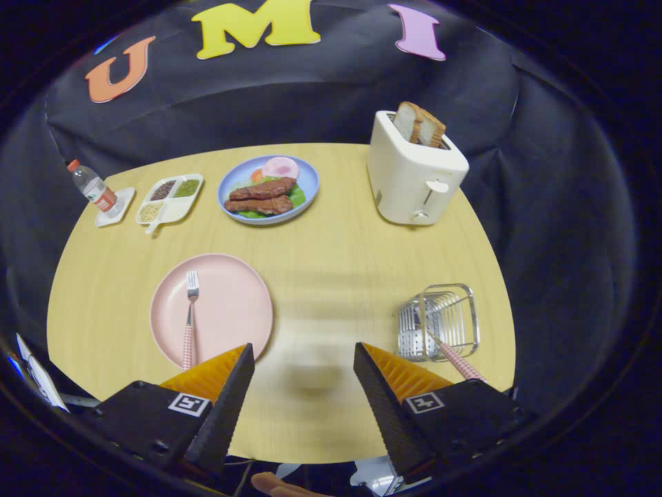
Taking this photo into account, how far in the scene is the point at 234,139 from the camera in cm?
58.5

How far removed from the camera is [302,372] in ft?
0.842

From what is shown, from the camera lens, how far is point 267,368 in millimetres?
255

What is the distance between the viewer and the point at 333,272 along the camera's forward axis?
1.153 ft

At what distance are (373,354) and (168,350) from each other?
0.958ft

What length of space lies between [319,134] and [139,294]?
69.7cm

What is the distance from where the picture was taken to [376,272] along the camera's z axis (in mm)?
357

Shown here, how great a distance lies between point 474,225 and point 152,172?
0.893m

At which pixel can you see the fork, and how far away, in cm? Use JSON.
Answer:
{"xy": [192, 297], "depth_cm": 29.3}

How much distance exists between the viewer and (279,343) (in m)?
0.279

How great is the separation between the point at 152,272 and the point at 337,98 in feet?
2.272

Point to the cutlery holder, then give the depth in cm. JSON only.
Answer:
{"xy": [441, 322], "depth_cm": 28.4}

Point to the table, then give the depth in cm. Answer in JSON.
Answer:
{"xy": [331, 228], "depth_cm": 40.2}

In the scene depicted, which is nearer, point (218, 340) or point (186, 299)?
point (218, 340)

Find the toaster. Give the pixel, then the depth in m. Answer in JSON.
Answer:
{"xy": [414, 176], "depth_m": 0.301}

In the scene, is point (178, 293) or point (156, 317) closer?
point (156, 317)

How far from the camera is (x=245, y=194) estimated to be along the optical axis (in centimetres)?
37.7

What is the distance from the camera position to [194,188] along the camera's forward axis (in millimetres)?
410

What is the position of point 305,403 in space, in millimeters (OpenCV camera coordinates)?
(-27, 240, 228)

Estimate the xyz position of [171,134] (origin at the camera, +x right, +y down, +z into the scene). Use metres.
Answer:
(-0.509, -0.441, 0.487)

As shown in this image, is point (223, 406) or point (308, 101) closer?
point (223, 406)
